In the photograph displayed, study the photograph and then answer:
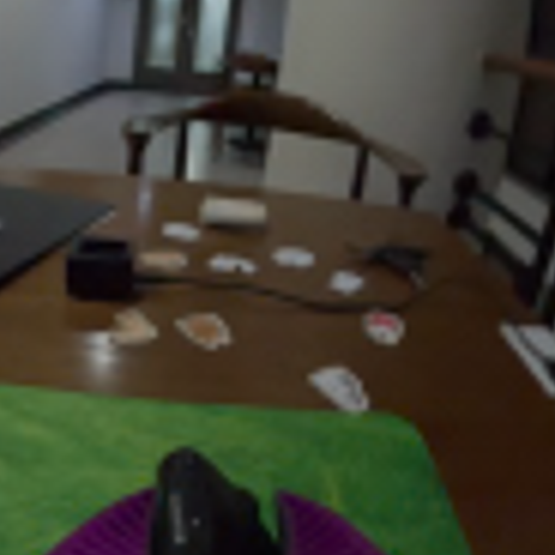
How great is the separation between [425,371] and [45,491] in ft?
0.84

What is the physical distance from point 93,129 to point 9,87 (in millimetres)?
861

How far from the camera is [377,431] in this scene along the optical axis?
0.28 m

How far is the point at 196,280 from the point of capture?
1.379ft

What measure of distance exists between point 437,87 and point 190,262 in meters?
1.20

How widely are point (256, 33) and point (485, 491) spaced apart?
21.671ft

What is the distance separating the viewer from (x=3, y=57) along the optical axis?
10.512 ft

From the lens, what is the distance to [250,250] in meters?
0.50

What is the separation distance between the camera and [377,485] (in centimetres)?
24.6

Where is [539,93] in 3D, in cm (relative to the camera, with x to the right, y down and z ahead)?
(263.8, -182.1, 453.3)

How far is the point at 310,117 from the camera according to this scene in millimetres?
1240

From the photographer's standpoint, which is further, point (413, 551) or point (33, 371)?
point (33, 371)

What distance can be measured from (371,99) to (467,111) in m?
0.29

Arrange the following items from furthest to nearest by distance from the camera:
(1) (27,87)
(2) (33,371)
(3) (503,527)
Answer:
(1) (27,87) → (2) (33,371) → (3) (503,527)

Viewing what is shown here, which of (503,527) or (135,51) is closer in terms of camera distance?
(503,527)

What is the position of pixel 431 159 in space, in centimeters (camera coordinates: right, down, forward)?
(45.5, -34.4, 147.7)

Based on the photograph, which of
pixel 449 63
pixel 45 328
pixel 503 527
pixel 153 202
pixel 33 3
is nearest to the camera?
pixel 503 527

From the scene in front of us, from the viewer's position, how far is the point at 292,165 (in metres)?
1.86

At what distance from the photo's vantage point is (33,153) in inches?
130.41

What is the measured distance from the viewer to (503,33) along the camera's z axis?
134.6cm

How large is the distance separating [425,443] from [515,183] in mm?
5481

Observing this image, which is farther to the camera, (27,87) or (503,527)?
(27,87)

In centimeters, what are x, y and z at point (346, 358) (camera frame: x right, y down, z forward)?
(4.8, 5.5, 35.5)
